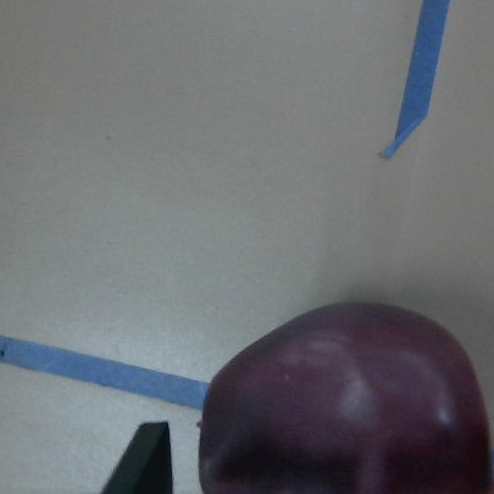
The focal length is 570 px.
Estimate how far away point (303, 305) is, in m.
0.207
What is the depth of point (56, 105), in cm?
22.6
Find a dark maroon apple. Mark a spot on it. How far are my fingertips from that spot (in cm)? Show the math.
Where the fingertips would meet: at (339, 432), depth ≈ 16.0 cm
Dark maroon apple: at (345, 416), depth ≈ 15.2 cm
Ahead = object depth − fingertip depth = 15.2 − 16.0 = -0.8 cm
Right of the fingertips ≈ 0.1 cm
Down from the fingertips ≈ -0.7 cm
Straight-line distance = √(ahead² + right² + down²) = √((-0.8)² + 0.1² + (-0.7)²) = 1.1 cm
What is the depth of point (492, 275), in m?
0.200
